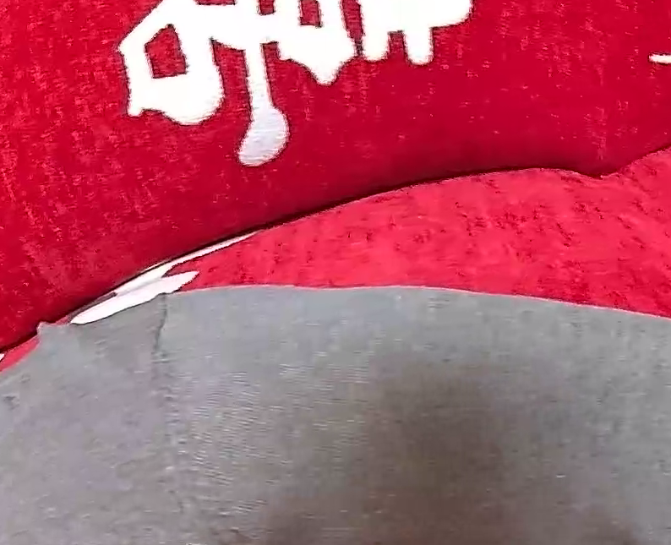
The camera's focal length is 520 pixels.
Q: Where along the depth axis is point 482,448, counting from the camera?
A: 0.155 m
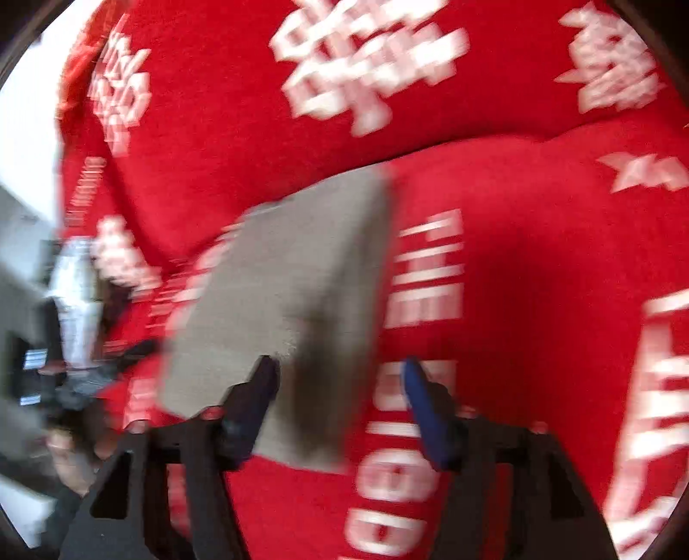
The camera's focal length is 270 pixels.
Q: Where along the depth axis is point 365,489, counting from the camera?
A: 0.126 m
